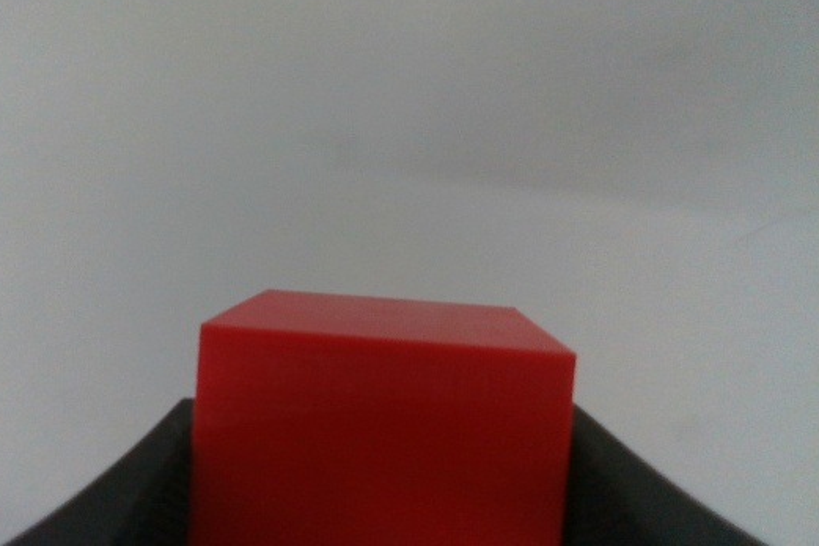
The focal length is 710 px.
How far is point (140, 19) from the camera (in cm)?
22.4
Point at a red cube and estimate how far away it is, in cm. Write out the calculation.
Location: (384, 405)
Opposite edges: (194, 417), (570, 426)
Size in the image = sqrt((570 - 194)**2 + (426 - 417)**2) = 376 px
True size ~ 5.3 cm
Depth = focal length * true size / size in the image = 710 * 5.3 / 376 = 10.0 cm
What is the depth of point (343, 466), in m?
0.094
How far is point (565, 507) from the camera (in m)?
0.101
